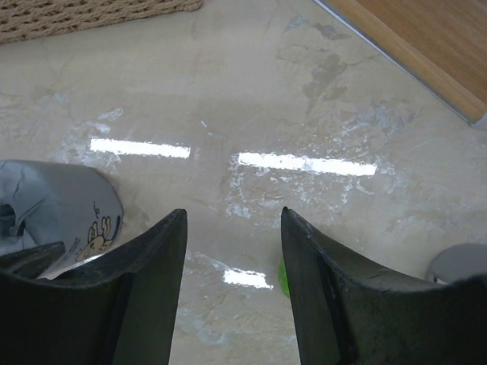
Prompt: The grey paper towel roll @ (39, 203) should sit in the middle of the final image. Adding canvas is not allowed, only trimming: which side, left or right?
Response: right

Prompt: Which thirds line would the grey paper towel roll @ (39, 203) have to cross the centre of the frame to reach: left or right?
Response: right

